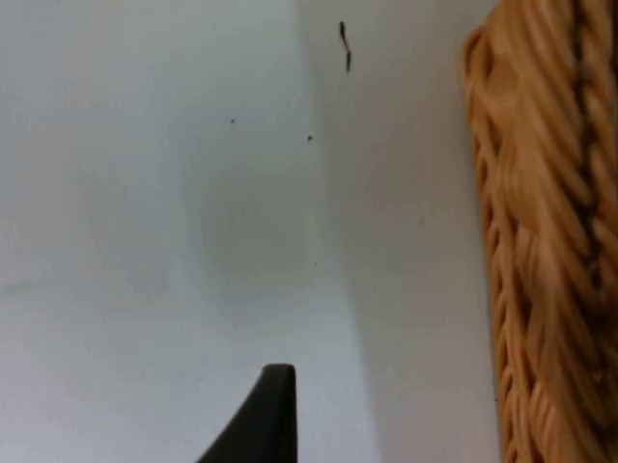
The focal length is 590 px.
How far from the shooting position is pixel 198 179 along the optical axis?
0.157 m

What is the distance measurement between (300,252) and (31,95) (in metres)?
0.079

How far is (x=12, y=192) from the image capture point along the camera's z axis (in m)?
0.144

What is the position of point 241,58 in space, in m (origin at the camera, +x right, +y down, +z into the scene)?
(-0.019, -0.049, 0.157)

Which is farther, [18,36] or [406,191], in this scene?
[406,191]

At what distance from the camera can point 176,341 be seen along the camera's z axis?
161 millimetres

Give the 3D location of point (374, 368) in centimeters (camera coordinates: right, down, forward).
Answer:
(1.9, 3.9, 18.1)

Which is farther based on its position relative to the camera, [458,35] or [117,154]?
[458,35]

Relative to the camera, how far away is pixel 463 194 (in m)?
0.182

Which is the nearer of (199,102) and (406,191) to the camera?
(199,102)

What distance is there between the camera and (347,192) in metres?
0.171

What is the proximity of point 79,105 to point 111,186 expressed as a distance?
0.021 m

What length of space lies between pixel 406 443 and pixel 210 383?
67 millimetres

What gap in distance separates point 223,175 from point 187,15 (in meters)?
0.041

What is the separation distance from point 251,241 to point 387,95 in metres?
0.057

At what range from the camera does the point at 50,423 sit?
15.4cm

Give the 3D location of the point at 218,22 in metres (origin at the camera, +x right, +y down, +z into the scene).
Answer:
(-0.024, -0.057, 0.154)

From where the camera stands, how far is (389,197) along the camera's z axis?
175mm

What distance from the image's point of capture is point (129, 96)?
0.149 m

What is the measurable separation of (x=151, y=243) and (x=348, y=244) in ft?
0.182

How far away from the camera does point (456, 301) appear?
18.7cm
